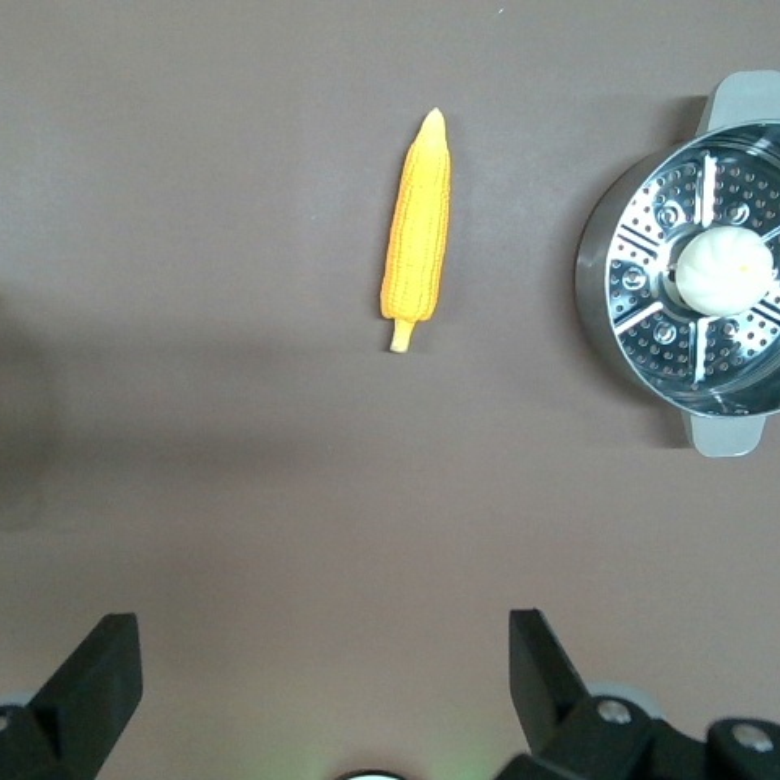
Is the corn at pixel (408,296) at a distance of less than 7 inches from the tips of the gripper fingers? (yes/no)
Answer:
No
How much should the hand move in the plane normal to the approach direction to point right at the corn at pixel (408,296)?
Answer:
2.0 inches right and 3.8 inches up
